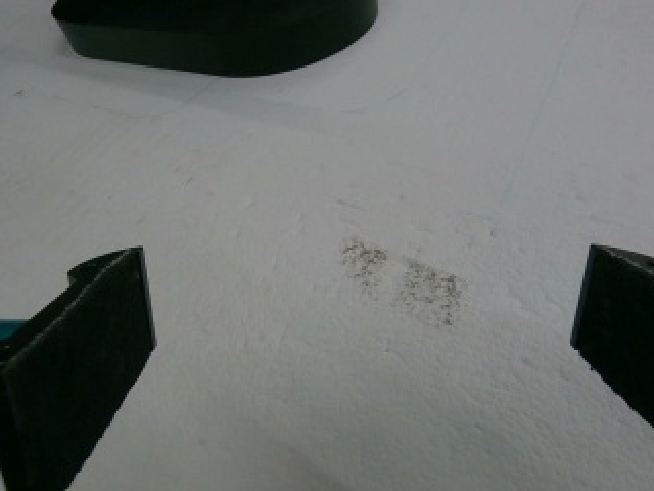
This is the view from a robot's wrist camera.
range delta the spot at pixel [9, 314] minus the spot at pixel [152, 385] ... 1.3 in
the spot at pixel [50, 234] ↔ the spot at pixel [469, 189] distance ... 8.0 in
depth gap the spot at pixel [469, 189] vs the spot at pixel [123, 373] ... 4.5 in
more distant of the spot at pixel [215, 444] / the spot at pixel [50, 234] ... the spot at pixel [50, 234]
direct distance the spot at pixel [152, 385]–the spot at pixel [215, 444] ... 1.3 in
